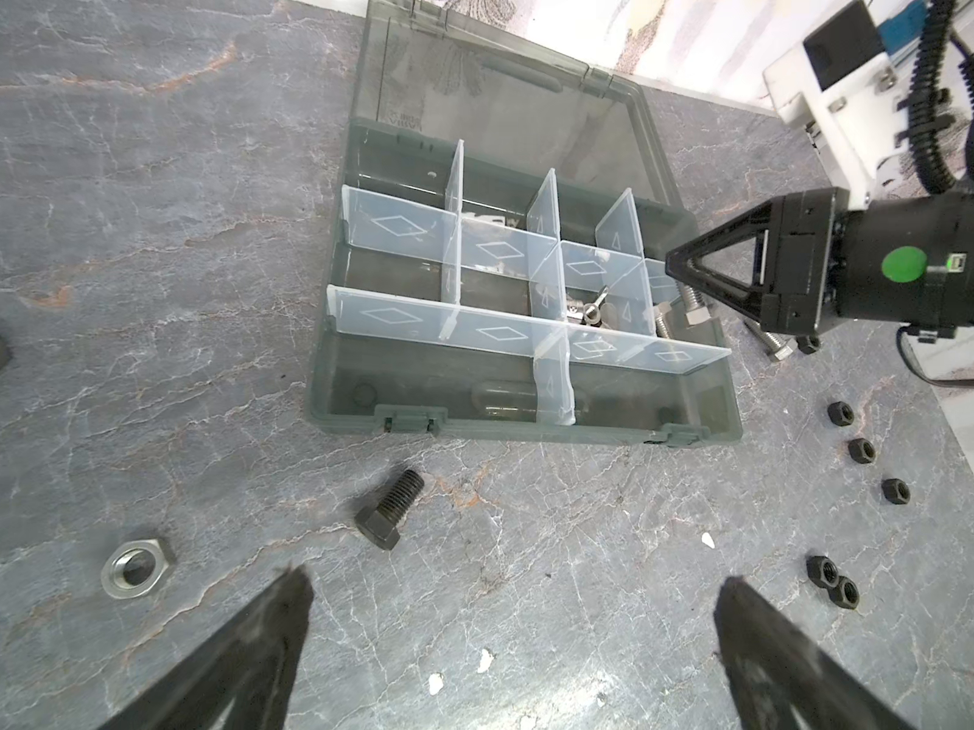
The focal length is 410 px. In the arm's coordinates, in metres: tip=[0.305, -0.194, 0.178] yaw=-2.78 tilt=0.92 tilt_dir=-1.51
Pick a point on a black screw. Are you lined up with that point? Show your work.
Black screw: at (387, 512)
Where the gripper would land if it went straight down: (403, 565)
Error right in the image ~ -0.014 m
Error up in the image ~ 0.026 m
Image right, in the arm's axes = (cos(yaw), sin(yaw)) = (cos(-2.78), sin(-2.78)) = (-0.935, -0.354)
Image up, in the arm's axes = (-sin(yaw), cos(yaw)) = (0.354, -0.935)
Move = error right * image right + error up * image up = -0.014 * (-0.935, -0.354) + 0.026 * (0.354, -0.935) = (0.022, -0.019) m
Target = tip + move = (0.305, -0.194) + (0.022, -0.019) = (0.327, -0.213) m
Length of the move = sqrt(0.022**2 + (-0.019)**2) = 0.029 m
Lined up (within 0.02 m)? 0.029 >= 0.02, so no
